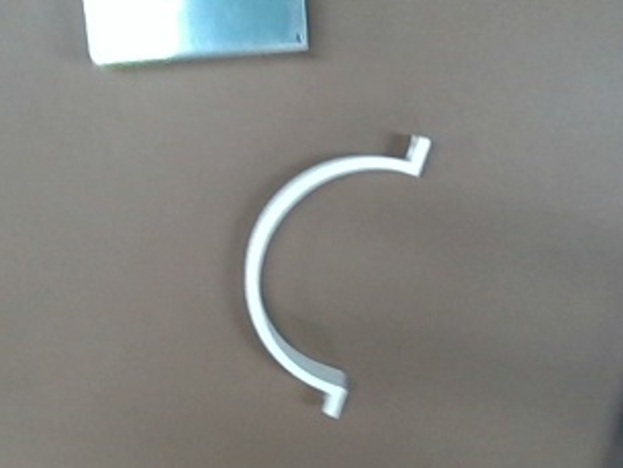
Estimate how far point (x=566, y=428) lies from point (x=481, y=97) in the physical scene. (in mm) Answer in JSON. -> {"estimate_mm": 256}
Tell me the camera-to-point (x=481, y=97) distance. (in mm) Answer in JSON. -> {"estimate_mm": 538}
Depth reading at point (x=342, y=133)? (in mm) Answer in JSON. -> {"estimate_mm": 534}
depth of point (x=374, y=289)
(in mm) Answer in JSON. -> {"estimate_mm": 557}
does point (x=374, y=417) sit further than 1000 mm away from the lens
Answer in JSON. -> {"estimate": false}
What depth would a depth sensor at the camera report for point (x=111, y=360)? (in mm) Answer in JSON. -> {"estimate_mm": 549}
